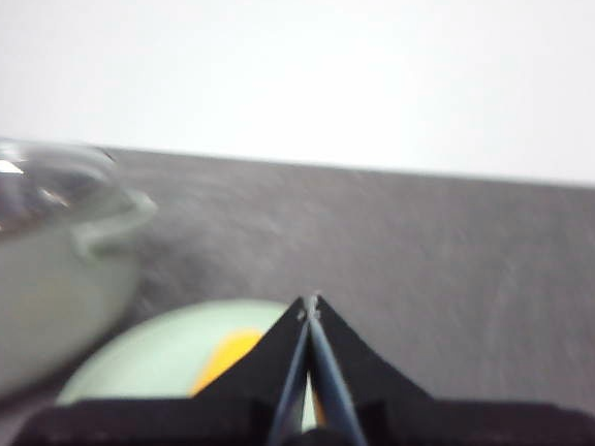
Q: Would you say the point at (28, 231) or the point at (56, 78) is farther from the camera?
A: point at (56, 78)
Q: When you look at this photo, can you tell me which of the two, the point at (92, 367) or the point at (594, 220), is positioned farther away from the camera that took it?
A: point at (594, 220)
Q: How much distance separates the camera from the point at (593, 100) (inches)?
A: 25.1
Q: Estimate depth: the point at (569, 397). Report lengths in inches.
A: 12.9
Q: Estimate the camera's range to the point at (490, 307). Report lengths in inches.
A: 16.8
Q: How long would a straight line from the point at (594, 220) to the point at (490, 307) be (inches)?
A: 10.5
